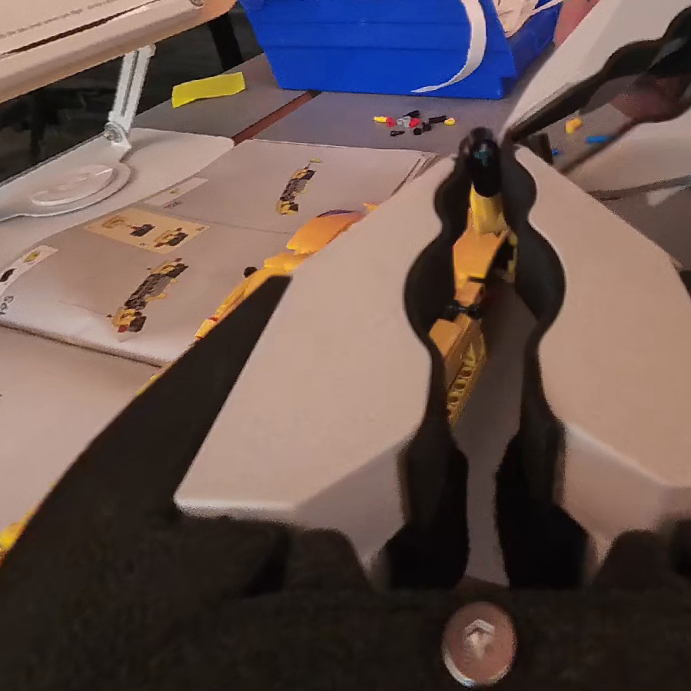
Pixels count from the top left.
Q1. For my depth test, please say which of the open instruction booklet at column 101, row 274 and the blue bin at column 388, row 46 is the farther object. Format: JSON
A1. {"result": "blue bin"}

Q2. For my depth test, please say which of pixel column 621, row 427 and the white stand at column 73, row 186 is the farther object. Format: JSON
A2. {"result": "white stand at column 73, row 186"}

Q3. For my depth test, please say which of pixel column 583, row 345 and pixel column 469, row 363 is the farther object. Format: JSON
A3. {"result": "pixel column 469, row 363"}

